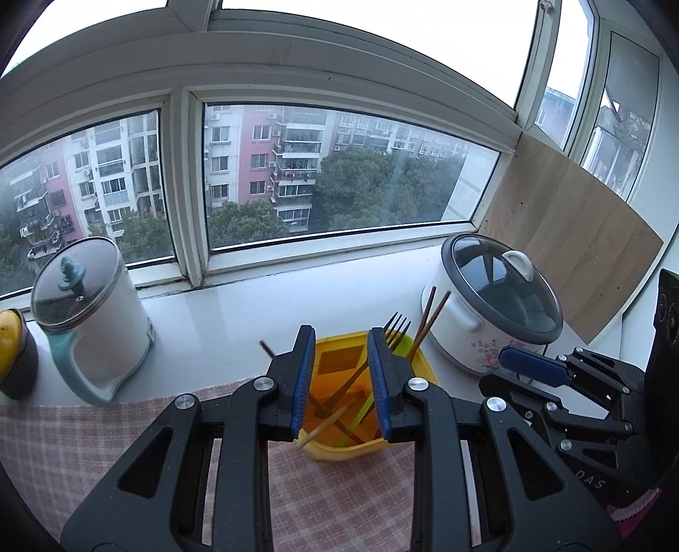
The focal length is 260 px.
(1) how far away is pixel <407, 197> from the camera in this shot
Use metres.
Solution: Around 0.644 m.
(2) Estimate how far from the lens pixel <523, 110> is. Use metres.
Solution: Around 0.564 m.
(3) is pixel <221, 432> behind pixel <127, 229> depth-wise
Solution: No.
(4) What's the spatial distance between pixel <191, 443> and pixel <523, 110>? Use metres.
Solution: Around 0.975 m.
